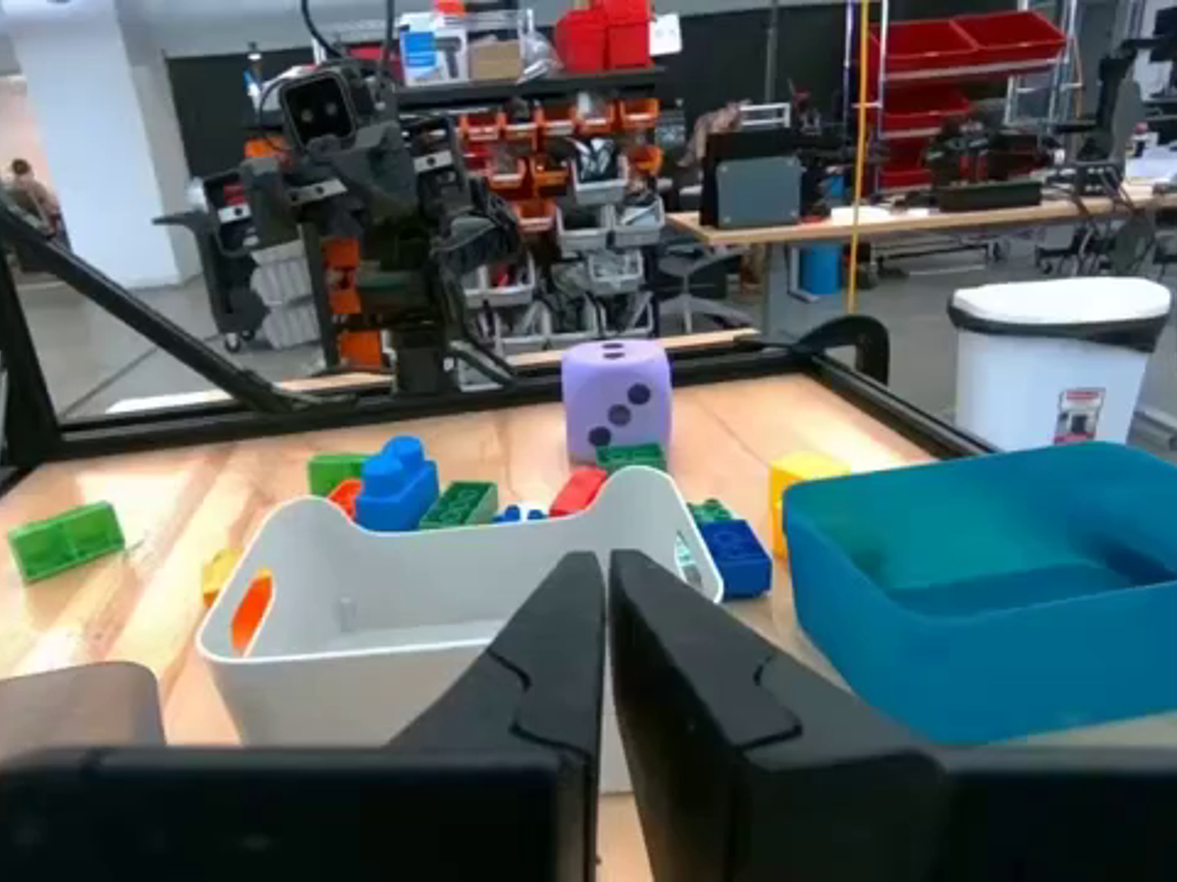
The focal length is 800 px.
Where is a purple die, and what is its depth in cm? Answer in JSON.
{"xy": [619, 368], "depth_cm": 57.5}
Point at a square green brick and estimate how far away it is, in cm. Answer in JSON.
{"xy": [334, 466], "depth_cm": 57.1}
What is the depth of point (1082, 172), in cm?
239.7
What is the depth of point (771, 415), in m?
0.673
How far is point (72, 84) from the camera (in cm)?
424.5
